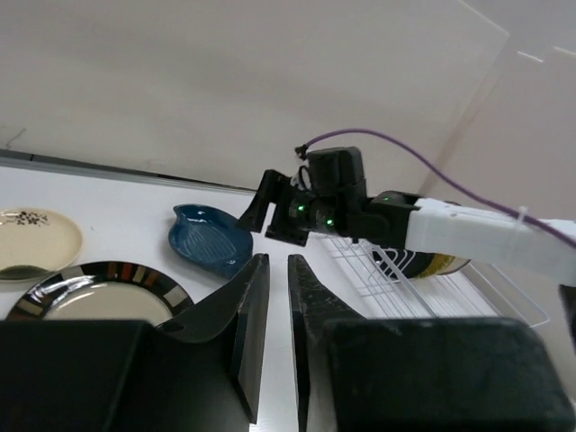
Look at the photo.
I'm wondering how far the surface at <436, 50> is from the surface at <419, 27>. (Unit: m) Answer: 0.085
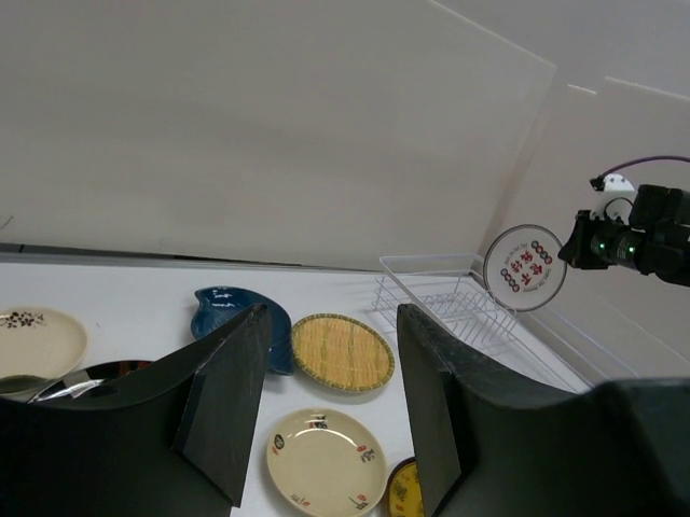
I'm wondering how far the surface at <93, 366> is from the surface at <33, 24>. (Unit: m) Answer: 0.452
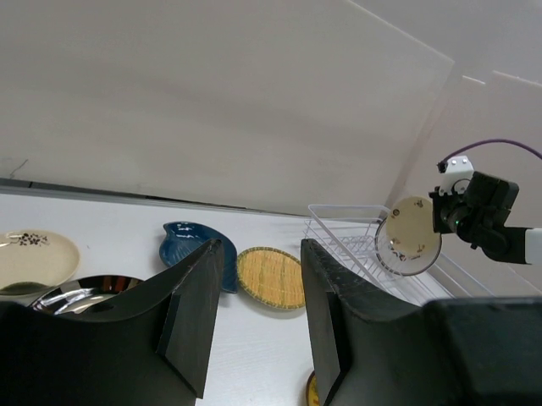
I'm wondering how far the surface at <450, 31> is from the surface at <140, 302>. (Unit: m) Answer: 1.077
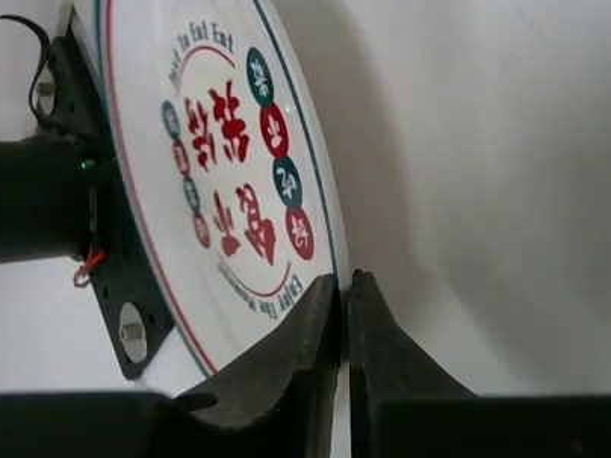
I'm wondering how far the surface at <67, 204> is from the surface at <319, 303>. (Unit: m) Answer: 0.227
